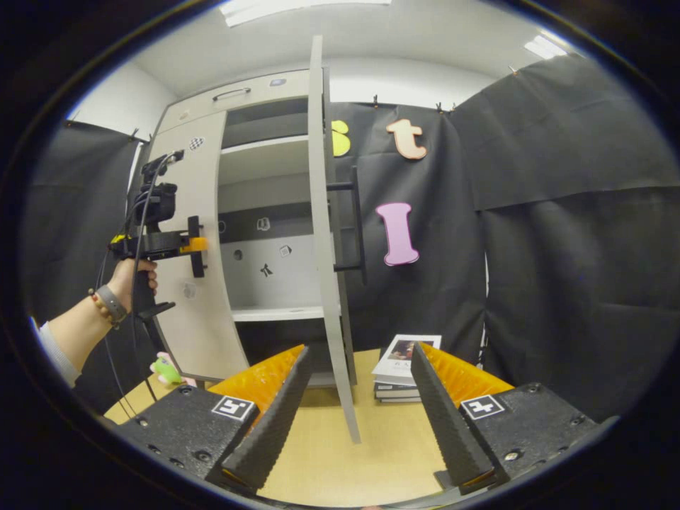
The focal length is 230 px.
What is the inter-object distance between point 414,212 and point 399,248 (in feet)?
0.69

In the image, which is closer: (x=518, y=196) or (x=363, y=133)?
(x=518, y=196)

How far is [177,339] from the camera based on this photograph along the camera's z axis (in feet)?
1.57

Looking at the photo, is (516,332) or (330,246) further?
(516,332)

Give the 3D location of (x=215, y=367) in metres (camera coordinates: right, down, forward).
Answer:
(-0.356, 0.351, 0.494)

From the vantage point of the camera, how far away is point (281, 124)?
1.932ft

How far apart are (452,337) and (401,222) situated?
77.2 centimetres

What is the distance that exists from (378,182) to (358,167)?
0.408ft

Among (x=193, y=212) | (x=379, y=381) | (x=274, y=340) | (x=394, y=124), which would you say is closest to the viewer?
(x=193, y=212)

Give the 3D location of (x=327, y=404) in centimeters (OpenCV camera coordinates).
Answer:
(-5.2, 55.9, 60.1)

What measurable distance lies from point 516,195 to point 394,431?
1.07 m

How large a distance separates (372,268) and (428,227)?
13.97 inches

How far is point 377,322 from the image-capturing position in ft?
3.39

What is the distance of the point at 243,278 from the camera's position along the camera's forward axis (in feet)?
2.43

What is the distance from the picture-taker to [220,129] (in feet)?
1.44

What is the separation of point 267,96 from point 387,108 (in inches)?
34.27

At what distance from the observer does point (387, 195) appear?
1000 millimetres

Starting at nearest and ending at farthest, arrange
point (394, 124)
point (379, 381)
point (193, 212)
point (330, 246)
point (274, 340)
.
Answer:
point (330, 246)
point (193, 212)
point (379, 381)
point (274, 340)
point (394, 124)

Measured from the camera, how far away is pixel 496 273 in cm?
93.6

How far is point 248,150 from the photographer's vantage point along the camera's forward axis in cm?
45.6

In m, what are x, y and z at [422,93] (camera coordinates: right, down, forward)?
(0.483, -1.148, 1.007)

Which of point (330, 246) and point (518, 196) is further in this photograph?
point (518, 196)

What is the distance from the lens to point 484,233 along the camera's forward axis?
995mm
